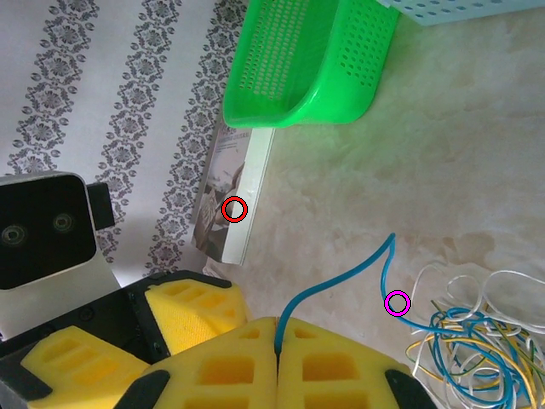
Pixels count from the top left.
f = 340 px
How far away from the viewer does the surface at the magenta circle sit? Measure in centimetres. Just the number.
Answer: 29.4
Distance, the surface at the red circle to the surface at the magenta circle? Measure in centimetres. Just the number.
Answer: 31.1
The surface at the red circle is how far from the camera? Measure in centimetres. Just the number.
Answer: 54.0
